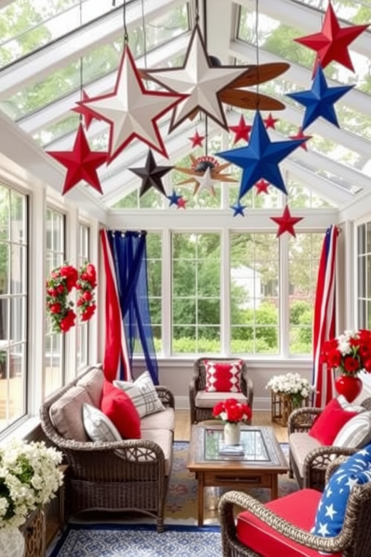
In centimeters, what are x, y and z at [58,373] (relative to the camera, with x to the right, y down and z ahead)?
(-120, 90, 482)

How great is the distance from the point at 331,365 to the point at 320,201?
3.22 m

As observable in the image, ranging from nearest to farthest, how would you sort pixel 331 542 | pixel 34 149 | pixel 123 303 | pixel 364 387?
1. pixel 331 542
2. pixel 34 149
3. pixel 364 387
4. pixel 123 303

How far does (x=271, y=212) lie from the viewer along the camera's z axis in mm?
6609

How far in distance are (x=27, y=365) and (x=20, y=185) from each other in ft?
4.37

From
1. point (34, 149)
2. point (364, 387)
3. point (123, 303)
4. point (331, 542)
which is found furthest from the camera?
point (123, 303)

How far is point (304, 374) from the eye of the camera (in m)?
6.55

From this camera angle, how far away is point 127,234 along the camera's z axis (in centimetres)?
642

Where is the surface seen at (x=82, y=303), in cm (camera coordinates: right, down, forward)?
(-92, 22, 452)

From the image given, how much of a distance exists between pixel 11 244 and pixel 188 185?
3274 mm

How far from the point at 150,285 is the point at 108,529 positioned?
3779 mm

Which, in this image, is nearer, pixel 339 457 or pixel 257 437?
pixel 339 457

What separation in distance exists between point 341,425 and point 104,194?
12.7ft

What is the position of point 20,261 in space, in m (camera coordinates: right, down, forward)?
(-1.23, -0.13, 3.81)

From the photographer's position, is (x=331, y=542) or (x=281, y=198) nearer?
(x=331, y=542)

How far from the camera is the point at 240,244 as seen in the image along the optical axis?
6777mm

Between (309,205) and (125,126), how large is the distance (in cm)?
504

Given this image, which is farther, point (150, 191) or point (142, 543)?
point (150, 191)

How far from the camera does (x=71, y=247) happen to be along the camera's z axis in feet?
16.3

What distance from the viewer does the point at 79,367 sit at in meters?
5.67

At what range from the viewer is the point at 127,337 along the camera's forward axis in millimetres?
6320

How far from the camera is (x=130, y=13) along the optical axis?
3.33 metres

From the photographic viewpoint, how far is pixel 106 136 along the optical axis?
474 centimetres
